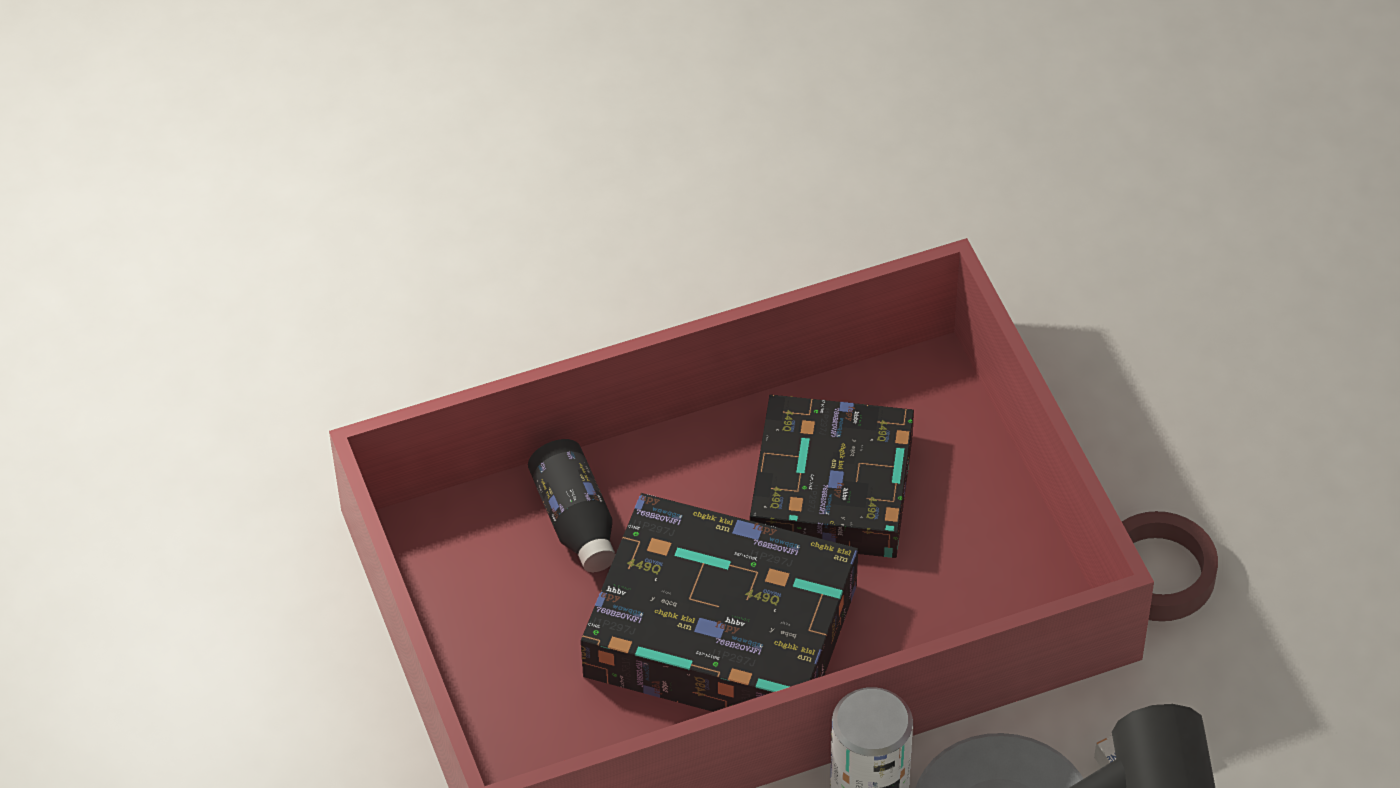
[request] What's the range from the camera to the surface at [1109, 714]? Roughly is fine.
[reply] approx. 3.2 m
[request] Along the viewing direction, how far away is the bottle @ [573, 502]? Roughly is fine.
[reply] approx. 3.2 m
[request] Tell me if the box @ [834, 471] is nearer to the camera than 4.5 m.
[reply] yes
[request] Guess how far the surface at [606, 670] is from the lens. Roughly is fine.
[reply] approx. 3.2 m
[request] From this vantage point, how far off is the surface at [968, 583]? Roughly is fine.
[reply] approx. 3.2 m
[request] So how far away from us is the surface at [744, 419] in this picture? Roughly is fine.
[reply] approx. 3.4 m
